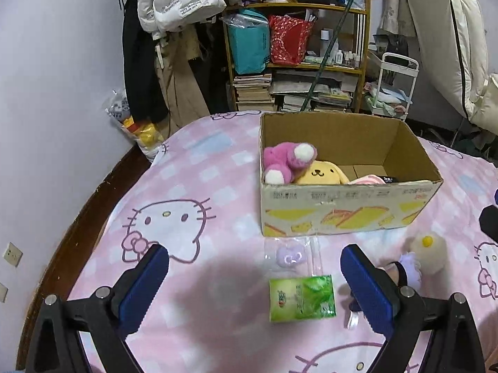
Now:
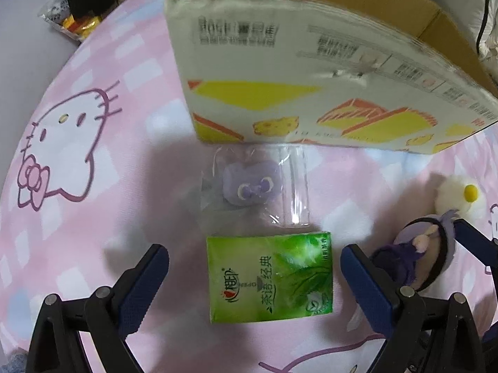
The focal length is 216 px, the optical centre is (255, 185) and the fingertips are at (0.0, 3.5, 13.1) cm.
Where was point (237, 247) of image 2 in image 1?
[285, 282]
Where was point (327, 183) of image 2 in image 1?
[332, 254]
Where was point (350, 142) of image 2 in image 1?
[343, 231]
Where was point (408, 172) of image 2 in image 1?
[387, 241]
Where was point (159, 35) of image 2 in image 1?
[229, 169]
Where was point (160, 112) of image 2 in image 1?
[240, 220]
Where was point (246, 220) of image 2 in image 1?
[289, 273]
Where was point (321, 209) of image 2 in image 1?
[329, 268]
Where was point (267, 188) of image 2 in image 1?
[299, 257]
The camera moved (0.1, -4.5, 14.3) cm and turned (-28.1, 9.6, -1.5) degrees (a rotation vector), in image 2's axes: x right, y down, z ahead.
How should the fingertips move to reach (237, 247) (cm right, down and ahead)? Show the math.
Same point in image 1: (285, 282)
Lens distortion: too large to triangulate
Depth ≈ 11.5 cm
Right of the camera = (x − centre x) × depth / focal length = (237 − 255) × 11.5 / 216 = -1.0 cm
Down from the camera = (y − centre y) × depth / focal length = (247 − 185) × 11.5 / 216 = 3.3 cm
From the fingertips = (right, down, depth) − fingertips = (-1.0, 3.3, 11.5) − (0.0, 3.5, 13.1) = (-1.0, -0.2, -1.6) cm
Between the fingers? yes
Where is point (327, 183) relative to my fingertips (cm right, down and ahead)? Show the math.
Same point in image 1: (332, 254)
Lens distortion: too large to triangulate
Depth ≈ 15.5 cm
Right of the camera ≈ 5.4 cm
Down from the camera ≈ -0.2 cm
From the fingertips = (right, down, depth) − fingertips = (5.4, -0.2, 15.5) − (0.0, 3.5, 13.1) = (5.4, -3.7, 2.4) cm
Between the fingers? no
